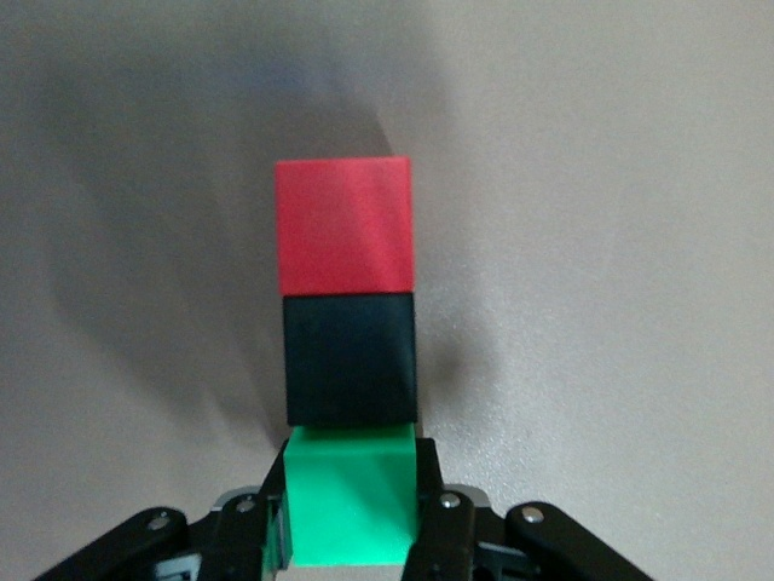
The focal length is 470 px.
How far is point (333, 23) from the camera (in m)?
0.149
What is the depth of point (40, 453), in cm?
16.5
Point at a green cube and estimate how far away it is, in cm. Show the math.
Position in the image: (351, 504)
Opposite edges: (286, 497), (417, 494)
Apparent span = sqrt((417 - 286)^2 + (497 - 494)^2) = 131 px
Physical span ≈ 3.3 cm
Distance from the camera = focal length * physical span / apparent span = 470 * 3.3 / 131 = 11.8 cm
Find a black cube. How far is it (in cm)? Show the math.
Position in the image: (351, 358)
Opposite edges: (348, 296), (352, 428)
Apparent span = sqrt((352 - 348)^2 + (428 - 296)^2) = 132 px
Physical span ≈ 3.6 cm
Distance from the camera = focal length * physical span / apparent span = 470 * 3.6 / 132 = 12.8 cm
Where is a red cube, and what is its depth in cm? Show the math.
Position in the image: (344, 226)
Opposite edges: (342, 159), (347, 295)
Apparent span = sqrt((347 - 342)^2 + (295 - 159)^2) = 136 px
Physical span ≈ 3.4 cm
Distance from the camera = focal length * physical span / apparent span = 470 * 3.4 / 136 = 11.8 cm
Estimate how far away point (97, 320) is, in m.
0.159
